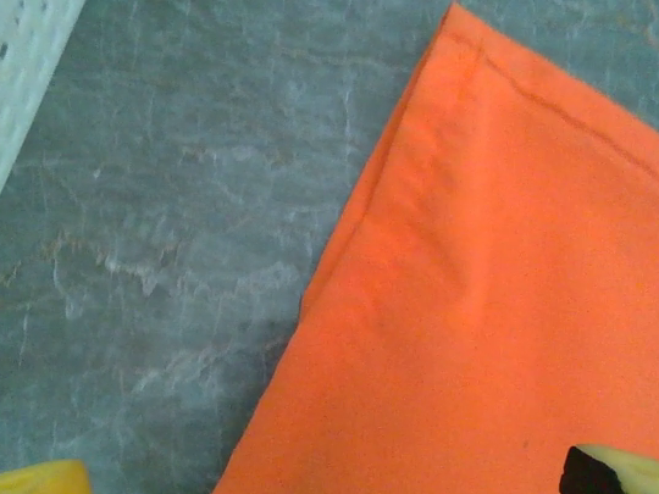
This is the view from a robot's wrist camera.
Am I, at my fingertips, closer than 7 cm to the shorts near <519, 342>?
nope
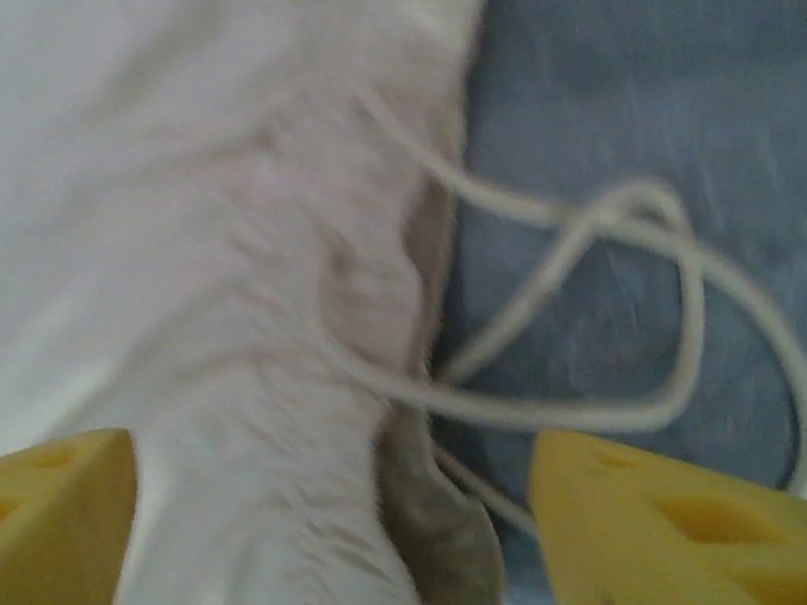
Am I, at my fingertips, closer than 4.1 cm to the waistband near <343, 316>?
nope
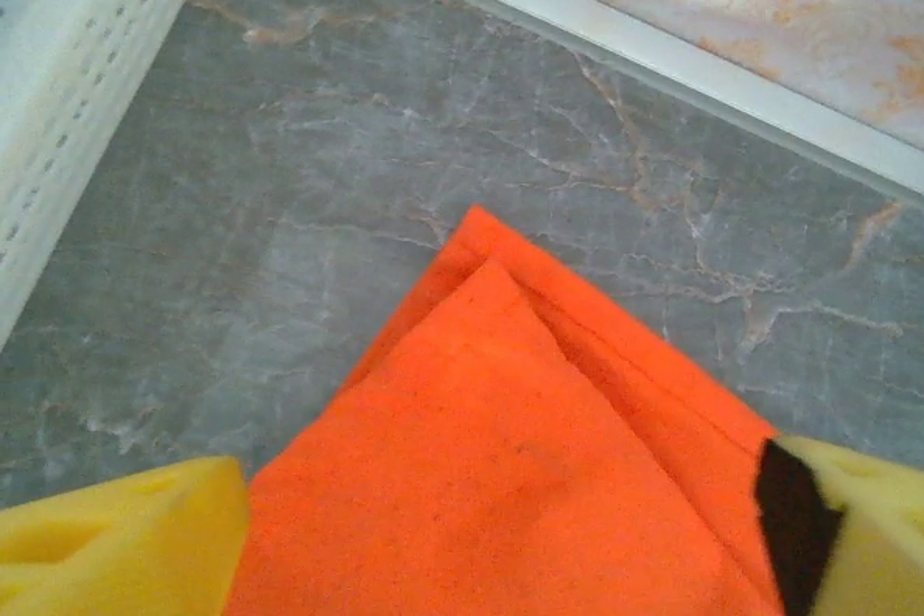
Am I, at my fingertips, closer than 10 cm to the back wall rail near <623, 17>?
nope
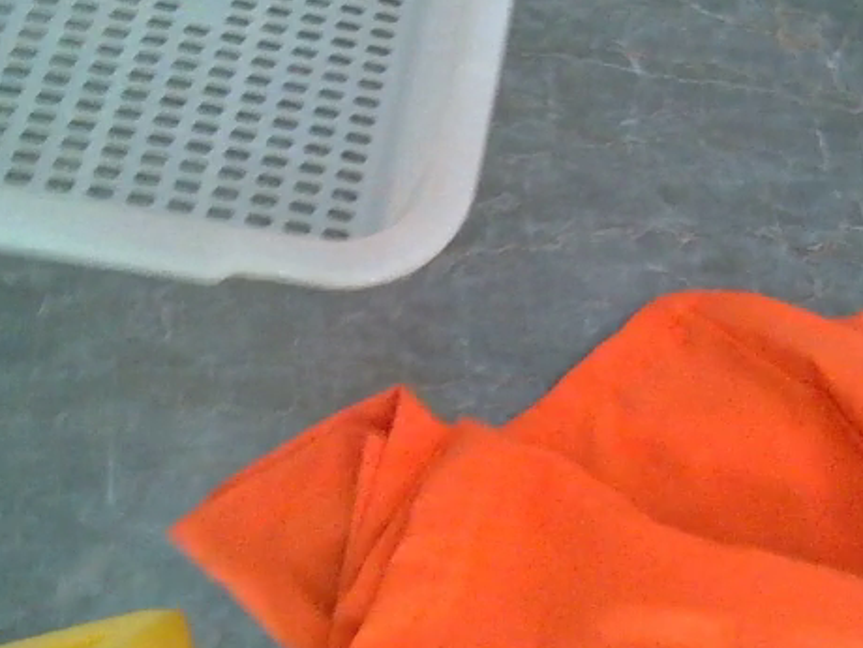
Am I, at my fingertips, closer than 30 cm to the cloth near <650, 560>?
yep
